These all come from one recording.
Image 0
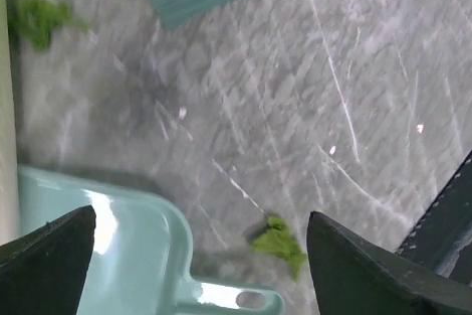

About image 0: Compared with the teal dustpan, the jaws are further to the right in the image.
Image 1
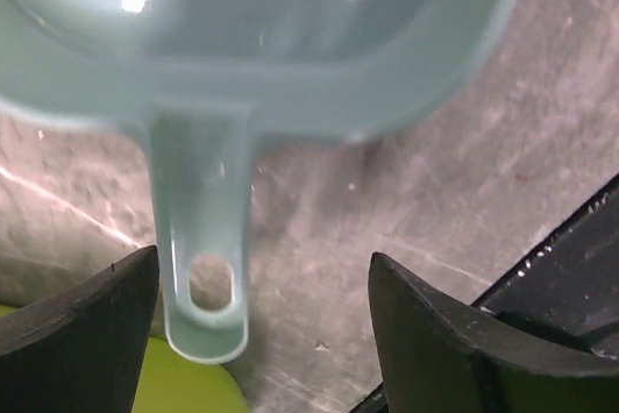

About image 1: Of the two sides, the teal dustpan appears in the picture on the left.
